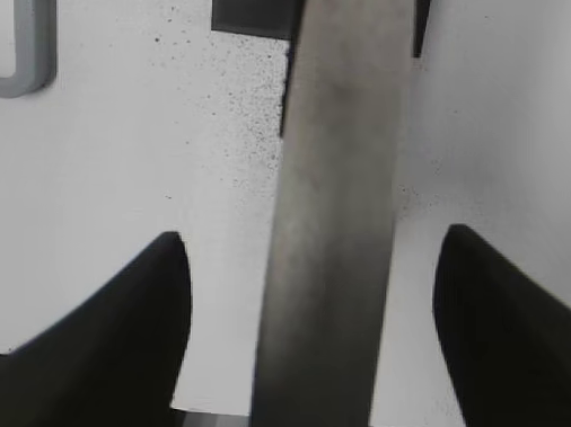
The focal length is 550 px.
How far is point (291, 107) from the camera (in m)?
0.077
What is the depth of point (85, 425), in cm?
6.9
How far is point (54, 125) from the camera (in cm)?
21.4
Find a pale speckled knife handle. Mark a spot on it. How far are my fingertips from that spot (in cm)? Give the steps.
Where the fingertips would meet: pixel (316, 274), depth ≈ 12.1 cm
Pale speckled knife handle: pixel (327, 272), depth ≈ 7.6 cm
Ahead = object depth − fingertip depth = 7.6 − 12.1 = -4.5 cm
Right of the fingertips ≈ 0.2 cm
Down from the fingertips ≈ -1.0 cm
Total distance = √(ahead² + right² + down²) = √((-4.5)² + 0.2² + (-1.0)²) = 4.6 cm
